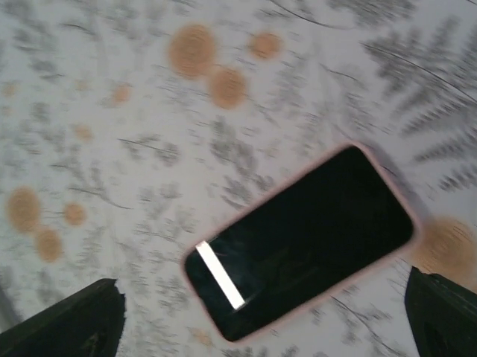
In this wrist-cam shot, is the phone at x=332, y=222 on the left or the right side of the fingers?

Right.

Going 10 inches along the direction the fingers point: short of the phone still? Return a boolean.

False

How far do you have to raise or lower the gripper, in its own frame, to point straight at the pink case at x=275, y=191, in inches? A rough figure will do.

1 inch down.

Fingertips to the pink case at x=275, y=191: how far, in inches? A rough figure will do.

~5 inches.

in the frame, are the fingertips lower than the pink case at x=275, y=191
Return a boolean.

True.

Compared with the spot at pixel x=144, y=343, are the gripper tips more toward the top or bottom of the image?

The gripper tips are closer to the top edge than the spot at pixel x=144, y=343.

